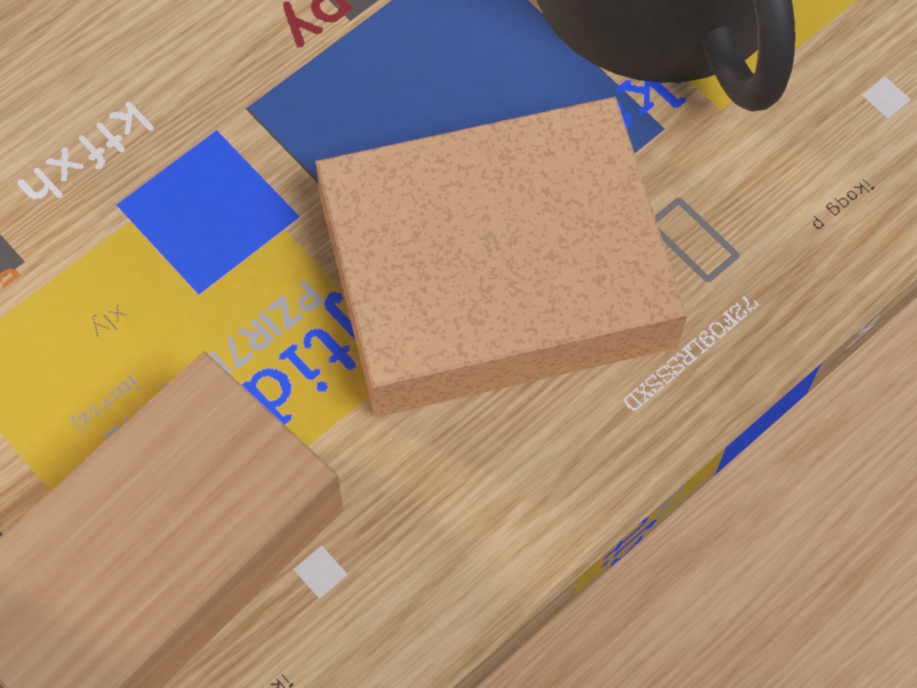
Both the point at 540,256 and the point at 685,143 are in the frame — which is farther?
the point at 685,143

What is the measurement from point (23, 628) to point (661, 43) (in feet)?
0.82

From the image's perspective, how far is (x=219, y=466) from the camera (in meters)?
0.50

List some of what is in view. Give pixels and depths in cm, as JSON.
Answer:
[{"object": "box", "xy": [499, 256], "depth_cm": 53.0}]

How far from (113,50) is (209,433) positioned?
14.8cm

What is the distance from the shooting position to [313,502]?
497mm

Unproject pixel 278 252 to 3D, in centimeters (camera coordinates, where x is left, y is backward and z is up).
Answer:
(5.3, -55.7, 2.7)

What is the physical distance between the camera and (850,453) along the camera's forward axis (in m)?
1.48

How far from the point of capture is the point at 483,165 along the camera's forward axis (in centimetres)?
54.2

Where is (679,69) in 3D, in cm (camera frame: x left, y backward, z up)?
(-6.7, -57.4, 8.4)

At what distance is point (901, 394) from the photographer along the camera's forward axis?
1499 mm

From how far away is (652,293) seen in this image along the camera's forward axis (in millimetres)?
526

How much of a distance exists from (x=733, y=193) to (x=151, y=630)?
0.713 ft

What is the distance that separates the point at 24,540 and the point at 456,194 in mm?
154

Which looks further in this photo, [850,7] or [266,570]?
[850,7]

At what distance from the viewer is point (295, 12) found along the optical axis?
59.0cm

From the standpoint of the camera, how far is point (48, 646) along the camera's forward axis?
0.48 m

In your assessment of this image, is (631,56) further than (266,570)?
Yes
